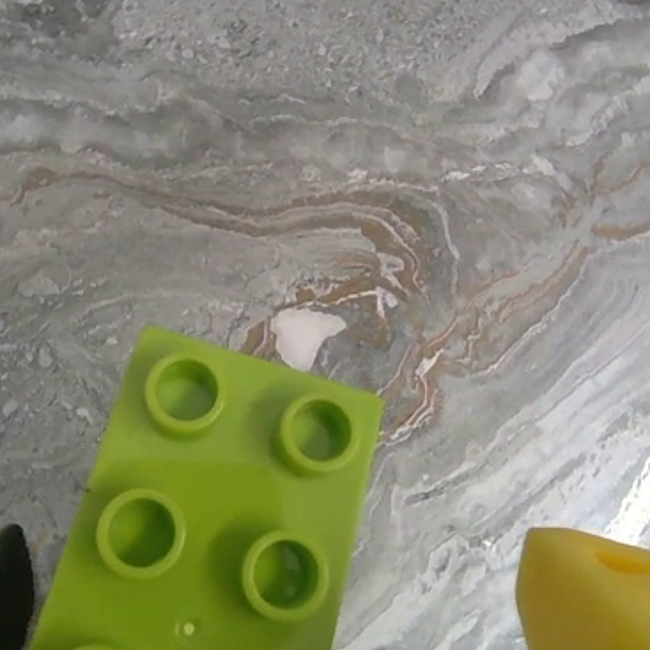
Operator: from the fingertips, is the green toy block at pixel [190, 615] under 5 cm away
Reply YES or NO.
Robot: YES
